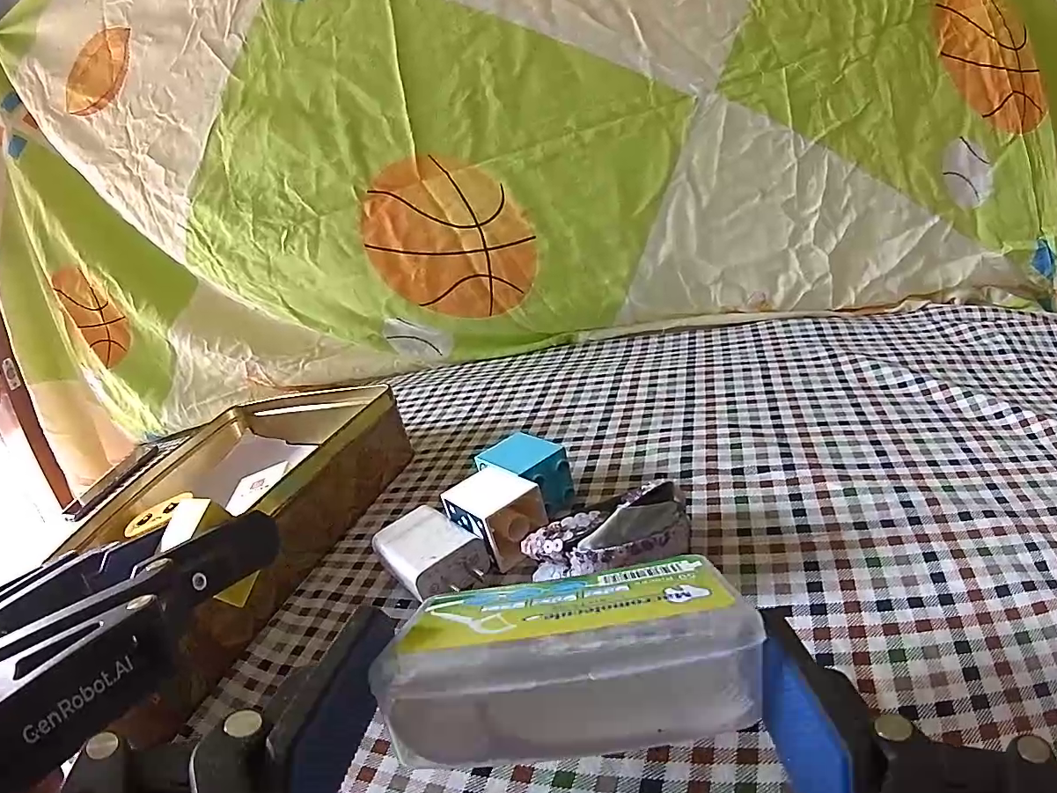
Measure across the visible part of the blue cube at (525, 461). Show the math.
Actual size ≈ 4.8 cm
Edge pixels: (497, 443), (574, 492)
Size in pixels = √((574 − 497)² + (492 − 443)²) = 91 px
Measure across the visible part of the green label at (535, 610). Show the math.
Actual size ≈ 6.8 cm
Edge pixels: (406, 631), (721, 580)
Size in pixels = √((721 − 406)² + (631 − 580)²) = 319 px
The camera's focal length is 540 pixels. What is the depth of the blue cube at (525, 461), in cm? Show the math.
Distance from the camera = focal length × actual size ÷ size in pixels = 540 × 4.8 ÷ 91 = 28.5 cm
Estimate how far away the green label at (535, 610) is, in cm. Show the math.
Distance from the camera = focal length × actual size ÷ size in pixels = 540 × 6.8 ÷ 319 = 11.5 cm
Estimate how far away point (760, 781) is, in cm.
13.0
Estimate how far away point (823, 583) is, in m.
0.19
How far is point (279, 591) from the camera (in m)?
0.25
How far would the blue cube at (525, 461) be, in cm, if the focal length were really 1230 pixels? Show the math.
Distance from the camera = focal length × actual size ÷ size in pixels = 1230 × 4.8 ÷ 91 = 64.9 cm
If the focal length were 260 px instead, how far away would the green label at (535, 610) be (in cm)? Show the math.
Distance from the camera = focal length × actual size ÷ size in pixels = 260 × 6.8 ÷ 319 = 5.5 cm
